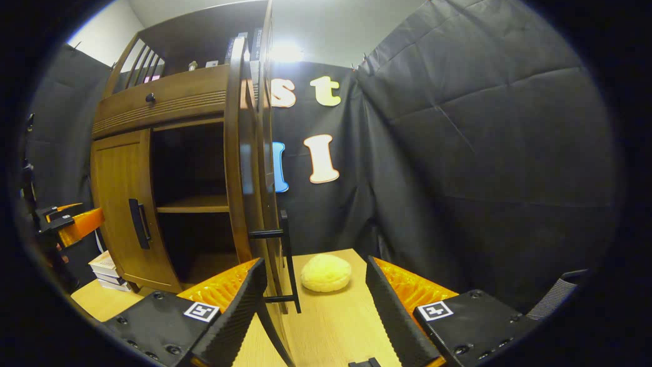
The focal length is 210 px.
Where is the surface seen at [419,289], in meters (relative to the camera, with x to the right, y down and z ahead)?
(0.054, 0.069, 0.091)

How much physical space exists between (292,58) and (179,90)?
1.25 metres

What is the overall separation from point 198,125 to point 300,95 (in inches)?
40.19

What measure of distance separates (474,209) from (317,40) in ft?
5.59

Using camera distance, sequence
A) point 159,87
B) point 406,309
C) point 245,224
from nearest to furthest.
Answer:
point 406,309, point 245,224, point 159,87

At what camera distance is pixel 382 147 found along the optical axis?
1.06m

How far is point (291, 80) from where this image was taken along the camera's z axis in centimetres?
123.7

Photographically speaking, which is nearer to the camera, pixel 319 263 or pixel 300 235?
pixel 319 263

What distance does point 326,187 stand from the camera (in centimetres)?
125.5

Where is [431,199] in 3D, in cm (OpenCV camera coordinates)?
(44.7, 7.8, 77.4)

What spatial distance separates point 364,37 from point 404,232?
66.68 inches

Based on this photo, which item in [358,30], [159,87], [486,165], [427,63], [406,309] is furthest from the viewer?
[358,30]

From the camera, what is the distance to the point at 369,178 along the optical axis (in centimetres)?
117.9

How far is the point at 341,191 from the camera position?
127.7 centimetres

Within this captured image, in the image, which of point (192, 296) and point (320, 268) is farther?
point (320, 268)

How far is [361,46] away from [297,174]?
1.33m

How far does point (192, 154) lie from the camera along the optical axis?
0.66 meters

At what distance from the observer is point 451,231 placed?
0.67 m

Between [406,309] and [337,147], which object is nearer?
[406,309]

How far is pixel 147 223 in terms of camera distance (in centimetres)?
34.0

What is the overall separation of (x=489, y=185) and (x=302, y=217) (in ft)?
3.36

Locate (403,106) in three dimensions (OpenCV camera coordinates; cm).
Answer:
(37.2, -40.9, 84.4)

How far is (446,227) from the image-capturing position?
2.288ft
